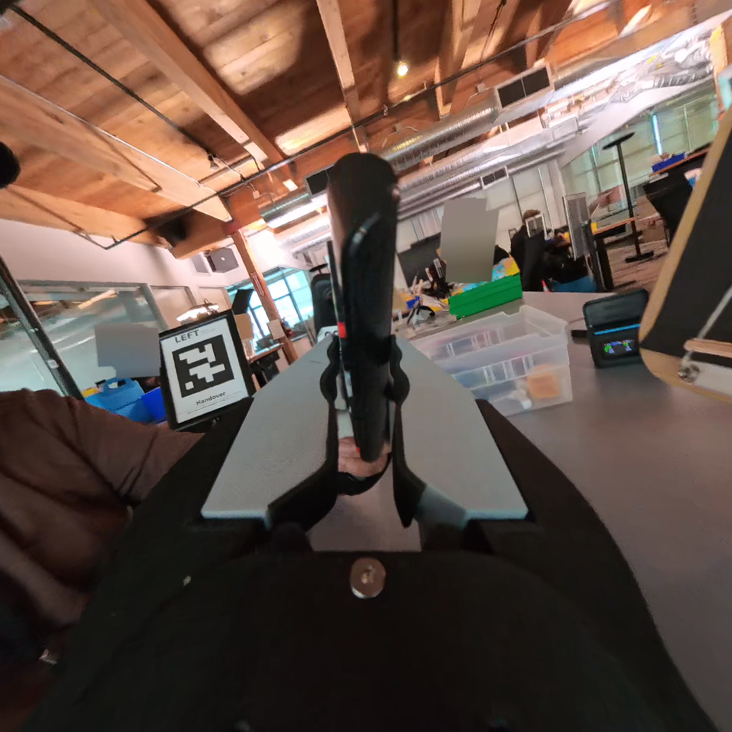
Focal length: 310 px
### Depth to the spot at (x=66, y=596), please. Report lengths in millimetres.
306 millimetres

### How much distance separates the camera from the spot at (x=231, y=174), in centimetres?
448.4 centimetres

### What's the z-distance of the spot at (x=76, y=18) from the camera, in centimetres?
208.0 centimetres

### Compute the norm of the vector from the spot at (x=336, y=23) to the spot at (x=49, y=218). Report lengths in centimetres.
370.3 centimetres

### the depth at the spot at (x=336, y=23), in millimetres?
2444 millimetres

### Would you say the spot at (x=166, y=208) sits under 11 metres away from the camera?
Yes

